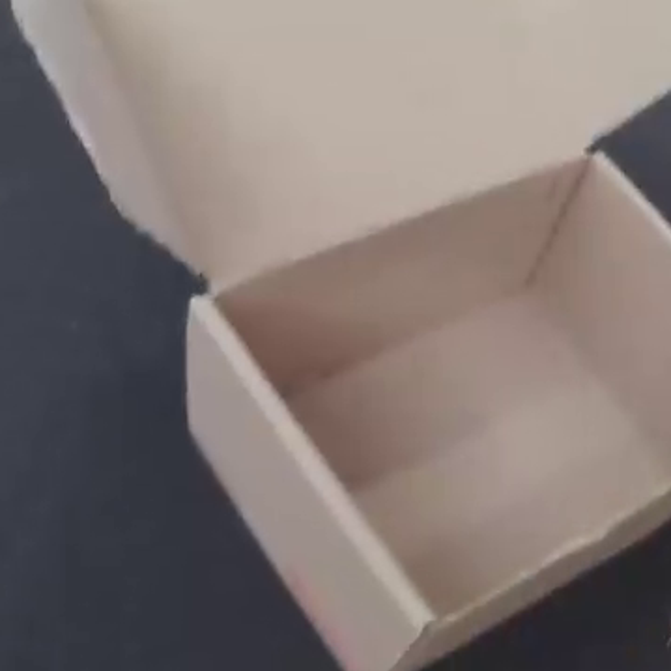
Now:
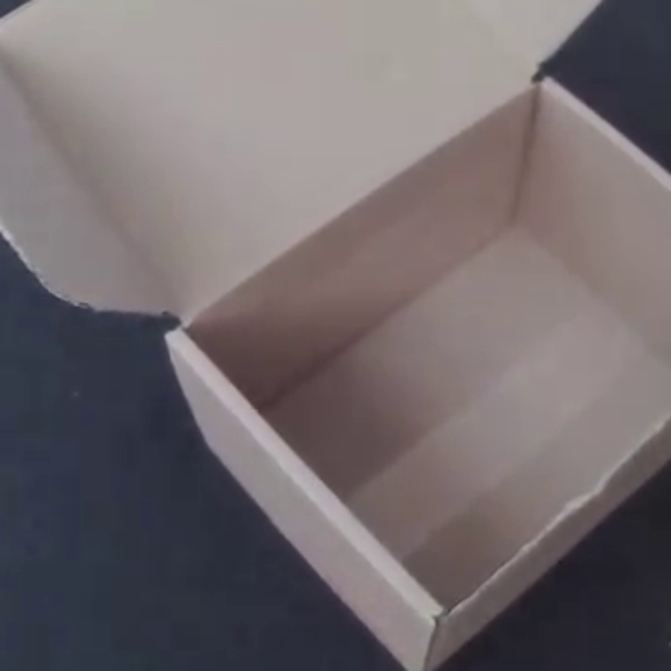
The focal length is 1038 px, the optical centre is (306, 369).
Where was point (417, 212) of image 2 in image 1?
[450, 247]
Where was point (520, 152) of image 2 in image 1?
[554, 217]
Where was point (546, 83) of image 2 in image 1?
[598, 156]
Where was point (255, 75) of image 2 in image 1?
[330, 76]
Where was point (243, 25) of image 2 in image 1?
[329, 27]
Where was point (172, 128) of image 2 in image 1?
[243, 104]
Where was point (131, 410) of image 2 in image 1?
[121, 382]
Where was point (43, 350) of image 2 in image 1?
[44, 305]
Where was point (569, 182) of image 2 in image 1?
[595, 255]
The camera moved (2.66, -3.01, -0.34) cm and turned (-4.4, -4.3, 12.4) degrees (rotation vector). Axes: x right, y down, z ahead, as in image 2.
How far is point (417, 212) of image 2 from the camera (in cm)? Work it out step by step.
In image 1: (450, 247)
Lens distortion: small
With the camera's turn undone = (450, 247) rotated by (4.4, 4.3, -12.4) degrees = (493, 126)
Disparity in y = 126 - 212 = -86 px
Pixels from centre = 126 - 369 = -243 px
Depth = (focal length × move down - pixels from centre × move ahead) / disparity = (1038 × (-3.01) - (-243) × (-0.34)) / (-86) = (-3124.38 - 82.62) / (-86) = -3207 / (-86) = 37.3 cm
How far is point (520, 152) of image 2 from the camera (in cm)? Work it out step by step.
In image 1: (554, 217)
Lens distortion: too large to triangulate
Depth by eye ≈ 40.1 cm
